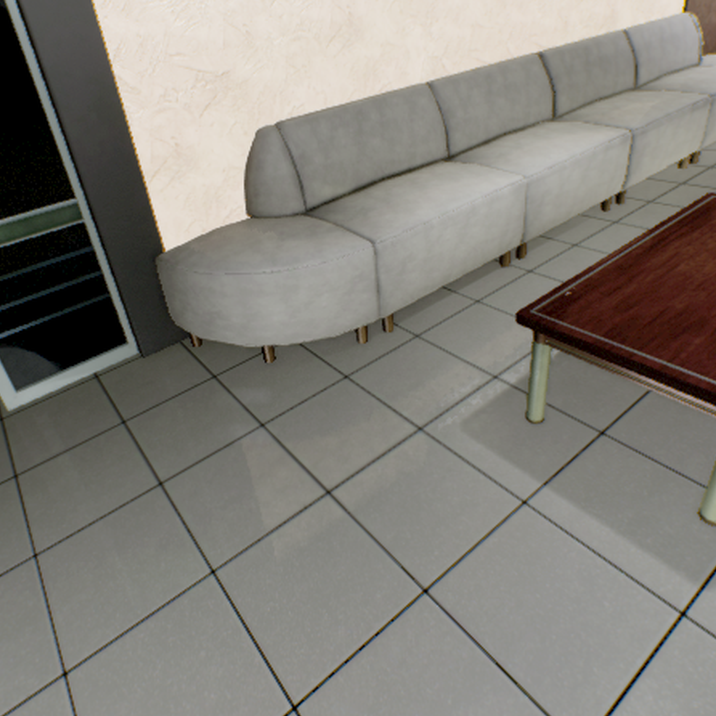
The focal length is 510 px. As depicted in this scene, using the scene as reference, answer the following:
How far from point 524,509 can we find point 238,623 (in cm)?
104

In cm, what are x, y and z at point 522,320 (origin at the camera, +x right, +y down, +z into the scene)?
(60, -15, 200)

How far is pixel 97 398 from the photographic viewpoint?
8.60 ft

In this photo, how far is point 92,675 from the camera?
1577mm

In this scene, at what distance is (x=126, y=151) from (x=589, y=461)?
8.08 ft

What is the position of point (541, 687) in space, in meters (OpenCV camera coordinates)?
(0.47, 0.85, 1.53)

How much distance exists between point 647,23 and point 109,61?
487cm

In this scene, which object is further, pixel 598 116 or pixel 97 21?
pixel 598 116

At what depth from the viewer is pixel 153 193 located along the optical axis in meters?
2.54

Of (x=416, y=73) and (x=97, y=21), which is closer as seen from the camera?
(x=97, y=21)

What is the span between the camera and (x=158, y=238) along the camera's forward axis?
2.64 metres

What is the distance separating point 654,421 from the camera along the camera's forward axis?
7.43ft

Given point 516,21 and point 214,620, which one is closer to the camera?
point 214,620

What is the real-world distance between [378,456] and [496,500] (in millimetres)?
471

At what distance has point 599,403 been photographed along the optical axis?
2367 millimetres

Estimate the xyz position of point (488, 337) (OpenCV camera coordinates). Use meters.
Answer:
(0.67, -0.12, 2.81)

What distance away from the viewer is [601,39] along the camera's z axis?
14.0 ft

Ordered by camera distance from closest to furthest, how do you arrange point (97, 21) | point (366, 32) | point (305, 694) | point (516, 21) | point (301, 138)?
point (305, 694), point (97, 21), point (301, 138), point (366, 32), point (516, 21)

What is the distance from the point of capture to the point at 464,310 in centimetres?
304

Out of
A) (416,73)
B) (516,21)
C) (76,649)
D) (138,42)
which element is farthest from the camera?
(516,21)

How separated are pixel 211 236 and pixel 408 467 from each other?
157 cm

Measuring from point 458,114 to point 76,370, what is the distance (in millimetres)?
2909

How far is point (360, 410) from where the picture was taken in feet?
7.96
